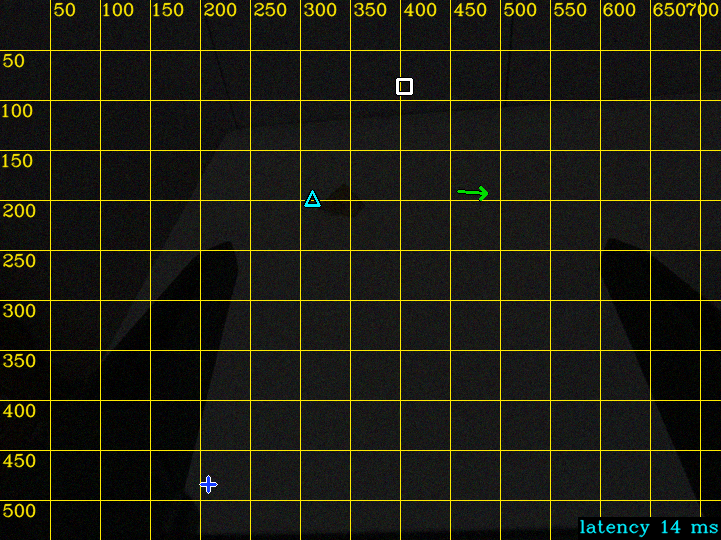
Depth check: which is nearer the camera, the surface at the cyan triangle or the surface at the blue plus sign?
the surface at the blue plus sign

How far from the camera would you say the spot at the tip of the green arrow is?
53.3 cm

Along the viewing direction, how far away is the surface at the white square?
69.8 cm

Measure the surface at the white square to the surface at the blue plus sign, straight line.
58.1 cm

